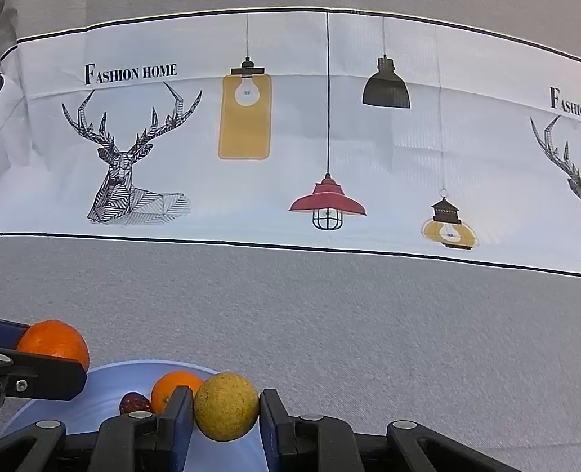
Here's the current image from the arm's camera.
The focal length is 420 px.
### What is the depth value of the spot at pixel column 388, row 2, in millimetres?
The depth is 465 mm.

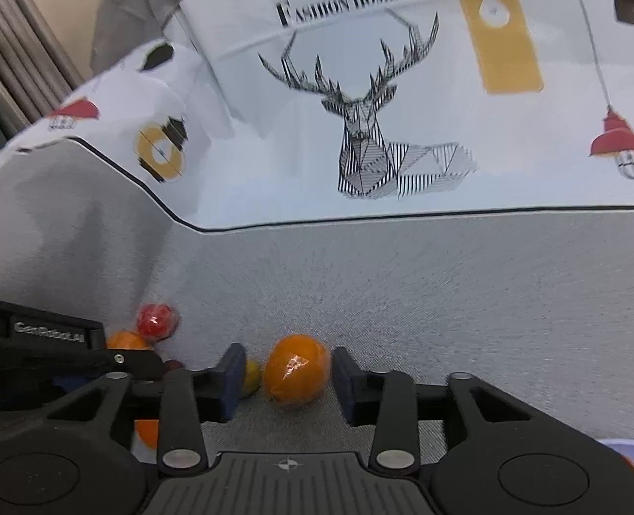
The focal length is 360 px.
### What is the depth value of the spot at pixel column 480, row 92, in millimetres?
The depth is 288 mm.

